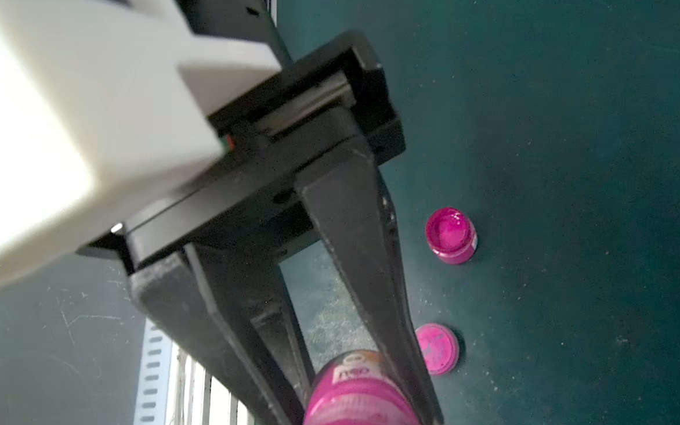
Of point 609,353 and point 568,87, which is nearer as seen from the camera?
point 609,353

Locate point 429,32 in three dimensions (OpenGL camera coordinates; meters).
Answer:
(0.084, 0.155, -0.371)

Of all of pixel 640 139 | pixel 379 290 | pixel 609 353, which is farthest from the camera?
pixel 640 139

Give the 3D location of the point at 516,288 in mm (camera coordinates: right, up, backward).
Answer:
(123, -50, -265)

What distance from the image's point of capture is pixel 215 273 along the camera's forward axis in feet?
0.377

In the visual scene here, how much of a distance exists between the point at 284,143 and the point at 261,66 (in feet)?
0.063

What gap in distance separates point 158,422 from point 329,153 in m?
0.354

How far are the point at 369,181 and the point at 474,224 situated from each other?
0.212 metres

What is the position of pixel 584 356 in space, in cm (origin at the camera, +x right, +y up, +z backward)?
(15.3, -8.4, -23.6)

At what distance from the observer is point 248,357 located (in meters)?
0.112

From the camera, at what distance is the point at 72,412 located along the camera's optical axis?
401 mm

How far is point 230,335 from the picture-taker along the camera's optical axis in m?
0.111

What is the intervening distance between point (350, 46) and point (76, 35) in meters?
0.075

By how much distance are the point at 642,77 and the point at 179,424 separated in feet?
1.474

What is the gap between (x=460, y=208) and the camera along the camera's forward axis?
0.301 m

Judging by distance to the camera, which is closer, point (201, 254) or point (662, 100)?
point (201, 254)

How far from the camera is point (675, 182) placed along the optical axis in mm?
248

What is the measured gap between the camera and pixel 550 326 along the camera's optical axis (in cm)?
24.9

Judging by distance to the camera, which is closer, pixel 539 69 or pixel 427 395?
pixel 427 395

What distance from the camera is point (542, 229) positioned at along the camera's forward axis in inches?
10.68

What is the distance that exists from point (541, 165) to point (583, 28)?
11.3 centimetres

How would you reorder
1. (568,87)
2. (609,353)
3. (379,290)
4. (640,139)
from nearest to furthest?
(379,290)
(609,353)
(640,139)
(568,87)

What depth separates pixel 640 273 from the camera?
23.9 cm
